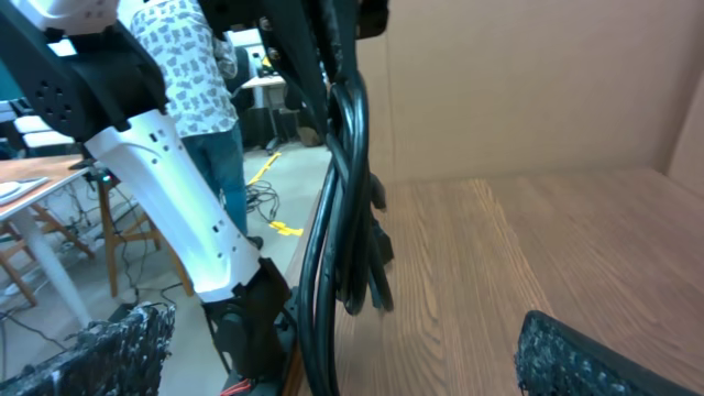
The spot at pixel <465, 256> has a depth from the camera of sixty-four centimetres.
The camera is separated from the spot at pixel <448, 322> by fifty-one centimetres.
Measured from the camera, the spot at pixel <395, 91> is eighty-four centimetres away.
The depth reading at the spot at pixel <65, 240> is two hundred thirty-eight centimetres.
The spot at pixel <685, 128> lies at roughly seventy-six centimetres from the camera.
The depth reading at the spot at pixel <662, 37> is seventy-four centimetres.
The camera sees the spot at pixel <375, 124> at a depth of eighty-eight centimetres.
